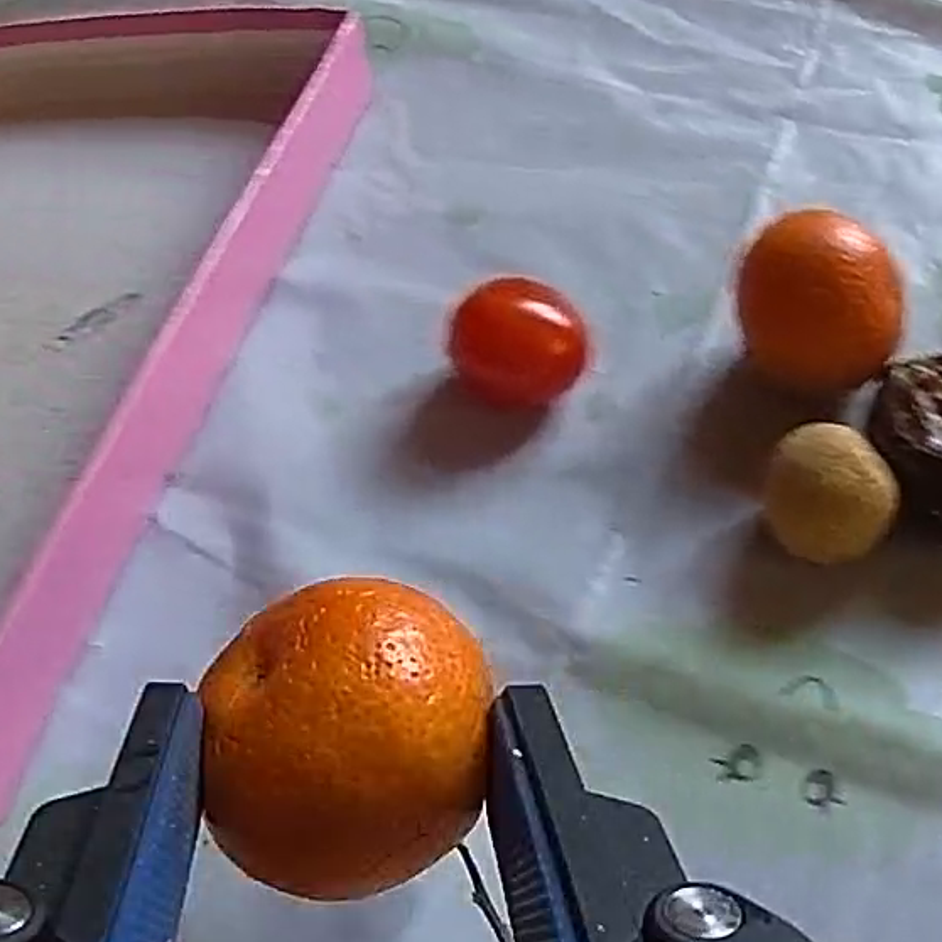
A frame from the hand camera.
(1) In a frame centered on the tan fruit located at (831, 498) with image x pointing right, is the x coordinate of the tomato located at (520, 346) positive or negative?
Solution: Negative
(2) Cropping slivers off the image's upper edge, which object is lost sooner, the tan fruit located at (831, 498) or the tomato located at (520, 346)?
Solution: The tomato
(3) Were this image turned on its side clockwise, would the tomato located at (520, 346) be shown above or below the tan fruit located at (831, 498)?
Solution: Above
